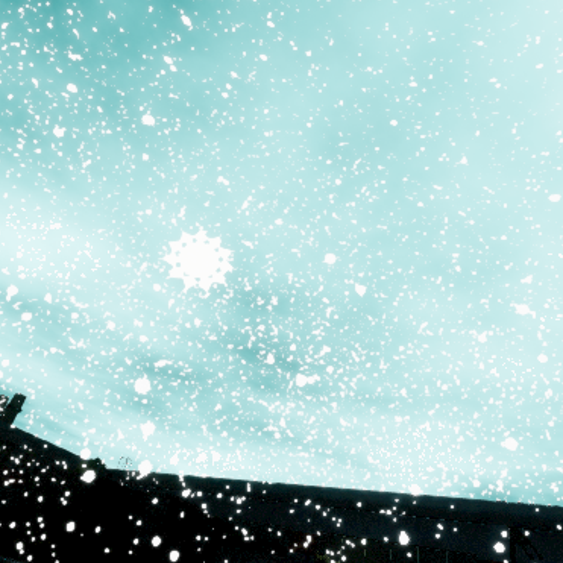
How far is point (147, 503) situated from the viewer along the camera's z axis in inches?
1081

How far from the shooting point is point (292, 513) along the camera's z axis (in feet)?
104

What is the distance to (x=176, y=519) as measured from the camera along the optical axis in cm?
2886

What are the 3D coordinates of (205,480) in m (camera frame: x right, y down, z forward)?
(-5.27, 13.58, 37.28)

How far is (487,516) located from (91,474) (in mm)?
22137

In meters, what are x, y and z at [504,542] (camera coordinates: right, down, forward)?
(10.29, 11.59, 23.97)

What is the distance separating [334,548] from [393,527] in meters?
3.78

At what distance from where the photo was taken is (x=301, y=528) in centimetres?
3067

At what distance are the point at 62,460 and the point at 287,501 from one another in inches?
801

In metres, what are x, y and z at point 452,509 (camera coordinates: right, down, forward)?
(8.67, 11.03, 26.06)

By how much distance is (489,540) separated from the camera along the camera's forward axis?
960 inches

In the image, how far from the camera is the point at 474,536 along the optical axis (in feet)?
82.2

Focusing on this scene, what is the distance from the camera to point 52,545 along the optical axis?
2500 cm

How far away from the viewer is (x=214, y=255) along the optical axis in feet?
3.86

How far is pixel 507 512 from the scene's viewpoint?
24.5m
